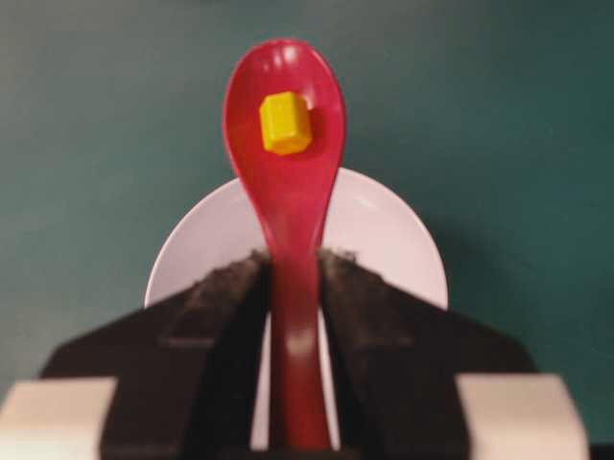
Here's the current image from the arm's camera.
Relative to the camera, pixel <448, 118> sits at a depth of 405 mm.
Relative to the camera, pixel <208, 218> sits at a depth of 340 mm.
Relative to the camera, the white bowl at <385, 231> sits at a depth of 338 mm.
Relative to the camera, pixel <370, 190> sits at a depth of 326 mm.
Relative to the camera, pixel <177, 137> sits at a depth of 436 mm.
Relative to the camera, pixel <348, 137> sits at a depth of 412 mm.
The actual distance between the white bowl at <385, 231> and pixel <569, 118> is close to 151 mm.
